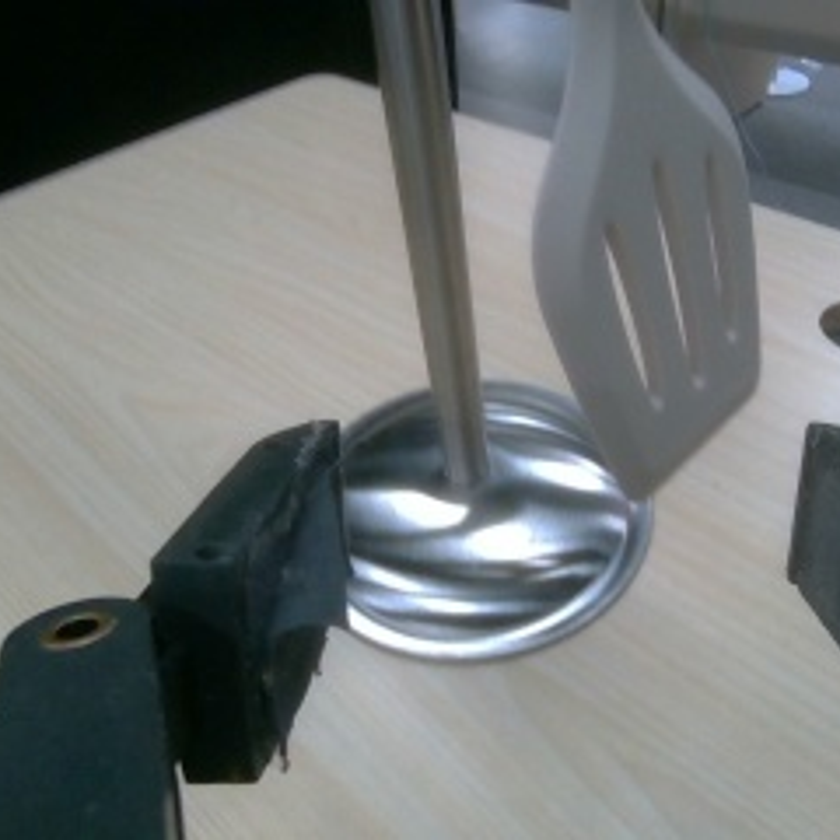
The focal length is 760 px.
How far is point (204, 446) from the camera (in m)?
0.351
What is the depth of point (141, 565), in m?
0.305
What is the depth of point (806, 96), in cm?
222.9
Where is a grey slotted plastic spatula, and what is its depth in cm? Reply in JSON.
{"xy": [642, 236], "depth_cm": 17.6}
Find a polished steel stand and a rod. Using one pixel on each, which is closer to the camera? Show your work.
Polished steel stand: at (498, 530), depth ≈ 30.1 cm
Rod: at (421, 131), depth ≈ 20.7 cm
Compare the depths: 20.7 < 30.1
Answer: rod
